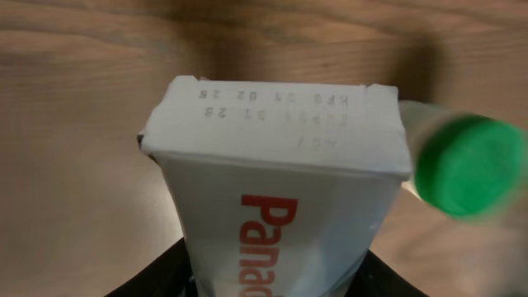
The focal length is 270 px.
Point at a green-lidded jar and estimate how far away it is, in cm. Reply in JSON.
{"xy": [468, 147], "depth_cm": 14.1}
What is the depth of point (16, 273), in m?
0.206
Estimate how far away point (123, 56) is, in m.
0.172
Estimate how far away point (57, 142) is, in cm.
18.1
